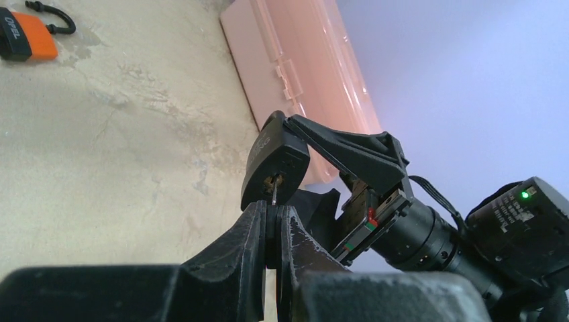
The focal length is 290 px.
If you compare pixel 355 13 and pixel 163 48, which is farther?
pixel 355 13

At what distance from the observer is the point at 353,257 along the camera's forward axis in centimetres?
21.1

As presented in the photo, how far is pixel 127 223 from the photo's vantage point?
322 mm

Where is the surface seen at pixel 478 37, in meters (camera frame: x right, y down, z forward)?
(0.411, -0.269, 0.617)

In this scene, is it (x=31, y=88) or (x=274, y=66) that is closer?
(x=31, y=88)

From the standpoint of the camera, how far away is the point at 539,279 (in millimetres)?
208

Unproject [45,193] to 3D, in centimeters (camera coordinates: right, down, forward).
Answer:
(-22.5, 2.9, 26.5)

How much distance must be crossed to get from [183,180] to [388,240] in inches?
11.63

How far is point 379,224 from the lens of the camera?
20.0cm

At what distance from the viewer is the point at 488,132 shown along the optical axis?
23.56 inches

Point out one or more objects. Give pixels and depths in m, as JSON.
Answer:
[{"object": "key", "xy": [274, 194], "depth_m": 0.173}]

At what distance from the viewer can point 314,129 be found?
19.3 cm

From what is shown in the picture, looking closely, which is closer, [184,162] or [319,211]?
[319,211]

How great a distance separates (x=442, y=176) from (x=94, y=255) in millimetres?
640

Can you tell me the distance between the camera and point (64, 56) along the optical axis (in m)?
0.316

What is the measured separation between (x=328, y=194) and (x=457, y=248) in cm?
11.2

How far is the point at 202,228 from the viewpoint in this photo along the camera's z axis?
1.355 feet

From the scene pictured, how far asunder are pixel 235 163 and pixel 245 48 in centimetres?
24.2
